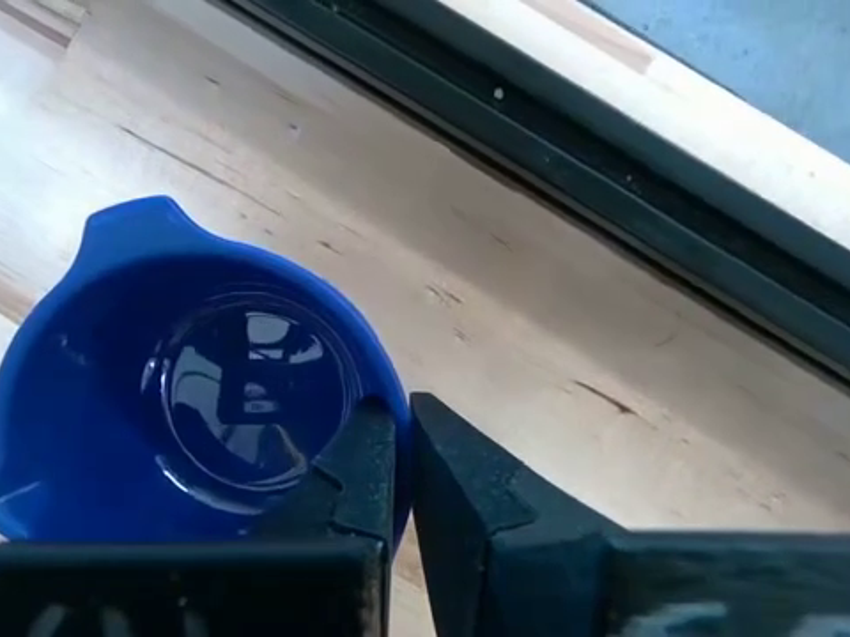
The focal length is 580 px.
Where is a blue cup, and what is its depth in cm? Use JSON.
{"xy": [192, 363], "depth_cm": 14.3}
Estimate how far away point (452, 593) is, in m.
0.073
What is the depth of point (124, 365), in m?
0.131
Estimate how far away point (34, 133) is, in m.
0.148
